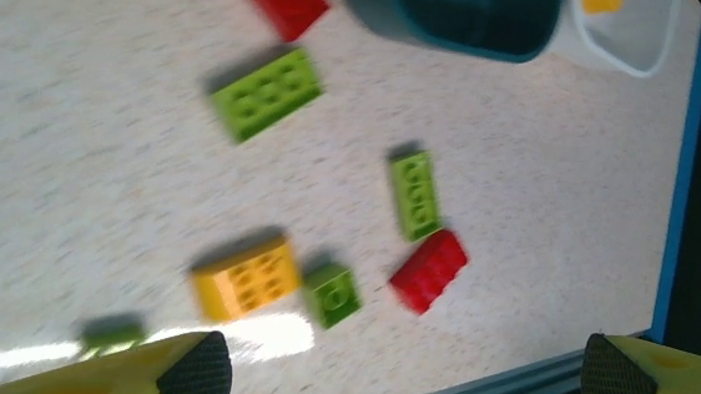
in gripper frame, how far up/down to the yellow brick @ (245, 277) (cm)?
Move 10 centimetres down.

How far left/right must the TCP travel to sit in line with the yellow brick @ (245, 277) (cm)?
Best guess: 9 centimetres to the left.

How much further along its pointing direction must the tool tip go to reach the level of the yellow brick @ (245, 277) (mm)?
Roughly 153 millimetres ahead of the tips.

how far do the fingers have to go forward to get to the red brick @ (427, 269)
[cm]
The red brick @ (427, 269): 23 centimetres.

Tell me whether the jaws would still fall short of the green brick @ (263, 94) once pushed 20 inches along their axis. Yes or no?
no

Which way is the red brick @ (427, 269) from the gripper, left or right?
Right, that's it.

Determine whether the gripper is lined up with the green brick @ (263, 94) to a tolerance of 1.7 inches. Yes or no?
no

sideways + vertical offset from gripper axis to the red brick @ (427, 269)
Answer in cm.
Go 2 centimetres to the right and 15 centimetres down.

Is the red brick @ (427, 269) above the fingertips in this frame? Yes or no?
Yes.

